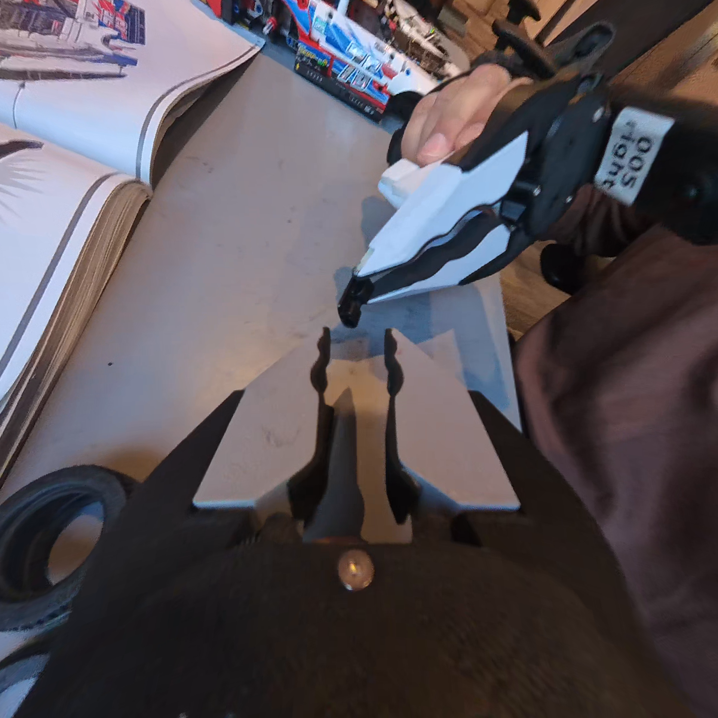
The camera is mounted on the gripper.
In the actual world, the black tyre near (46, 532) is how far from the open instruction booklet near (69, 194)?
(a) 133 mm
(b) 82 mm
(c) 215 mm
a
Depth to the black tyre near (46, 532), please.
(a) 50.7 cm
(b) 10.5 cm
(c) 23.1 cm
b
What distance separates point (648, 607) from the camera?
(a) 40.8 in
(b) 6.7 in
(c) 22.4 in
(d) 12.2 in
b
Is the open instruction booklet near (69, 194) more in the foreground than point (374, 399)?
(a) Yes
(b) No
a
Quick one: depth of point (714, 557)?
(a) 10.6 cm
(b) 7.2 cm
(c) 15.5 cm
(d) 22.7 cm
c
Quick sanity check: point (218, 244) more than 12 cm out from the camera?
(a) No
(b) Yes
b
